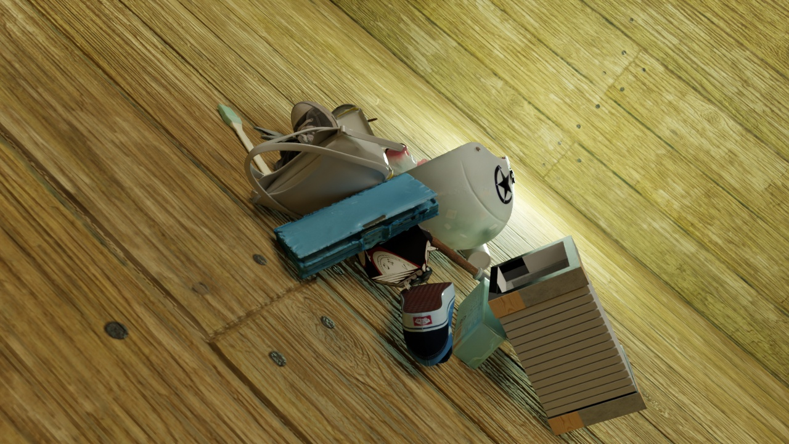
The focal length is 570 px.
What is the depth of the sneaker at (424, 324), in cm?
84.9
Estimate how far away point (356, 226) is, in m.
0.788
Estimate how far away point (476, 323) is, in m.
0.913
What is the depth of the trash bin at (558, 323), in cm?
90.0
